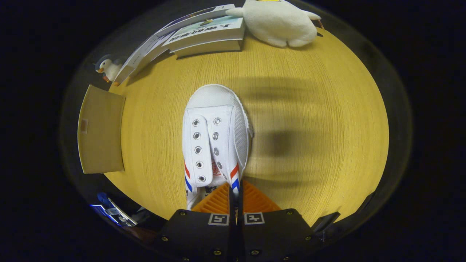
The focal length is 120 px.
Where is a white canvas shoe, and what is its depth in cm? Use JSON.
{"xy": [217, 130], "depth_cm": 12.6}
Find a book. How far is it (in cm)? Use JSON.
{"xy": [201, 48], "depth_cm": 17.1}
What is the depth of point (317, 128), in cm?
15.4
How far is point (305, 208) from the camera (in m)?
0.145
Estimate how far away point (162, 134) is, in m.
0.196
